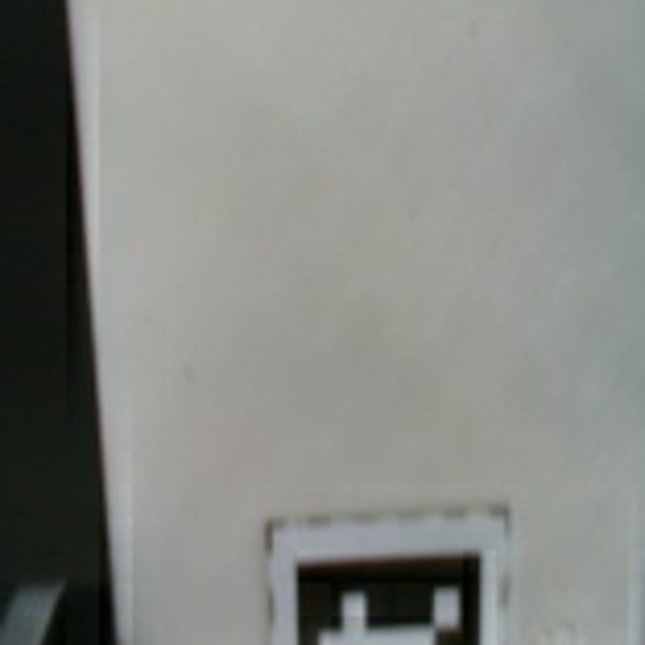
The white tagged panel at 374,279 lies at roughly 6 centimeters from the camera.
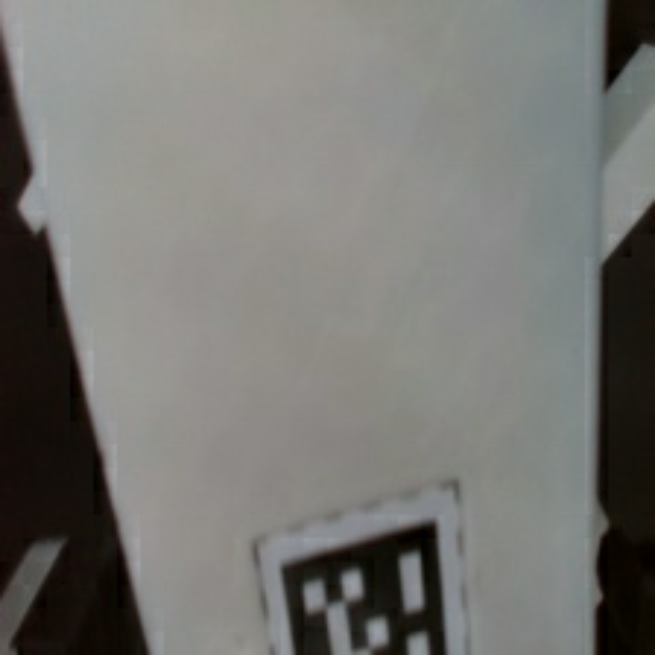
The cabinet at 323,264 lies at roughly 4 centimeters from the camera.
